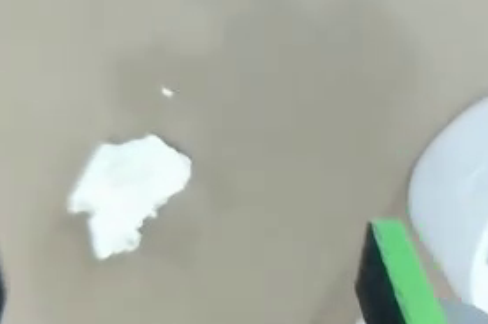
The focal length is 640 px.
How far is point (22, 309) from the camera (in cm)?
43.4
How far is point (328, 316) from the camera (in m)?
0.431
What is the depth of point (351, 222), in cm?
42.3
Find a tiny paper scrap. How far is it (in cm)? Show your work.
Location: (127, 178)
Edges: (87, 163), (153, 216)
Span in the image = sqrt((153 - 87)^2 + (216 - 163)^2) = 85 px
Real span ≈ 5.7 cm
Distance = focal length * real span / span in the image = 640 * 5.7 / 85 = 42.9 cm
